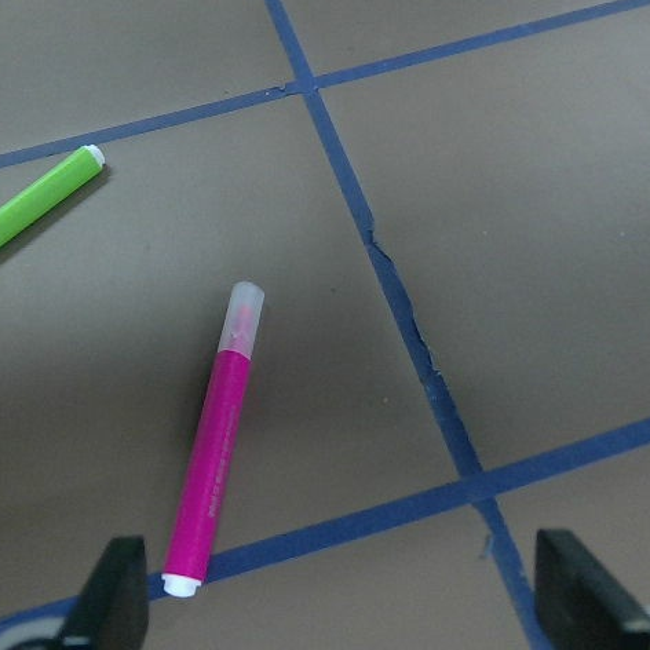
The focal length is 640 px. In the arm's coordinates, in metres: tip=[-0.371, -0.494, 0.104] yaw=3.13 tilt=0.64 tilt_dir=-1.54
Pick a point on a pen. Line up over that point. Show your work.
Pen: at (190, 550)
Where the gripper would land: (333, 596)
Offset right in the image: about -0.053 m
Offset up in the image: about 0.016 m
Image right, in the arm's axes = (cos(yaw), sin(yaw)) = (cos(3.13), sin(3.13)) = (-1.000, 0.012)
Image up, in the arm's axes = (-sin(yaw), cos(yaw)) = (-0.012, -1.000)
Move = offset right * image right + offset up * image up = -0.053 * (-1.000, 0.012) + 0.016 * (-0.012, -1.000) = (0.053, -0.017) m
Goal = tip + move = (-0.371, -0.494) + (0.053, -0.017) = (-0.318, -0.511) m
Distance to move = sqrt(0.053^2 + (-0.017)^2) = 0.056 m
Lined up already (within 0.02 m)? 0.056 >= 0.02, so no
